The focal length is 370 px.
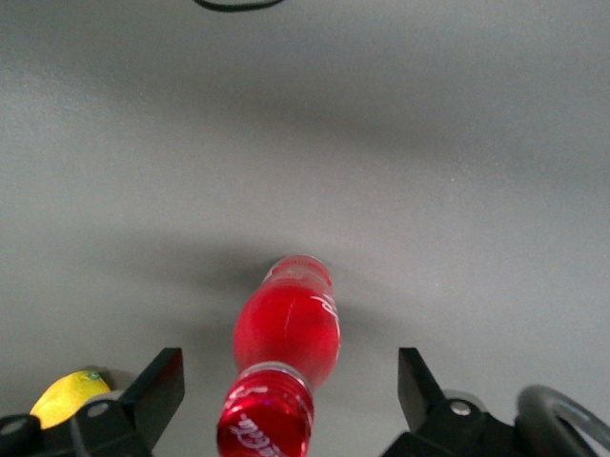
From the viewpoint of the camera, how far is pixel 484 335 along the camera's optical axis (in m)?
0.282

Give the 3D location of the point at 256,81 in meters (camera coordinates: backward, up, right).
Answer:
(-0.271, 0.109, -0.039)

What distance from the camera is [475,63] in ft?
0.881

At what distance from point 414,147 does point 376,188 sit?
4.1cm

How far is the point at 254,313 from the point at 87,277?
0.645ft

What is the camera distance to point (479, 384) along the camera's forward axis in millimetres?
284

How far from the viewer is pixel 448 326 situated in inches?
11.08

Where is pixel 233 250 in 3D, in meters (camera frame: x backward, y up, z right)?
(-0.279, -0.017, -0.057)

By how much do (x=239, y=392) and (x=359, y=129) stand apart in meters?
0.215

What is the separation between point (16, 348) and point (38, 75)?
212 mm

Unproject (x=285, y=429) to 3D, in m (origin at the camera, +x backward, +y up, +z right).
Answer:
(-0.098, -0.054, -0.006)

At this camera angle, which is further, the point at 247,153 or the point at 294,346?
the point at 247,153

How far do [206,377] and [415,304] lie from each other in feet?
0.563

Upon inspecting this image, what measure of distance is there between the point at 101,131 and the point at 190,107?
0.070 metres

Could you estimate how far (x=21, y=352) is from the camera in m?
0.286

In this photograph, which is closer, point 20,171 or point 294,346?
point 294,346

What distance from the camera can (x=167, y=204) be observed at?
277 mm

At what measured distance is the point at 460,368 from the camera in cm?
28.4

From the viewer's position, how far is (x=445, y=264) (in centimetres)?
27.8

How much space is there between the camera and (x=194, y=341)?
0.931 feet
